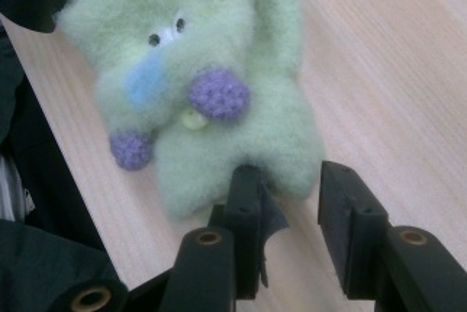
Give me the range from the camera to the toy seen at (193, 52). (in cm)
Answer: 11.6 centimeters.
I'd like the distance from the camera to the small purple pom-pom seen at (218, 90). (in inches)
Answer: Close to 4.5 inches.
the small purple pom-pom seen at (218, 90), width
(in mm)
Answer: I'd put it at 22 millimeters.
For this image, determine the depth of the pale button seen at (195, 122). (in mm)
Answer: About 122 millimeters.
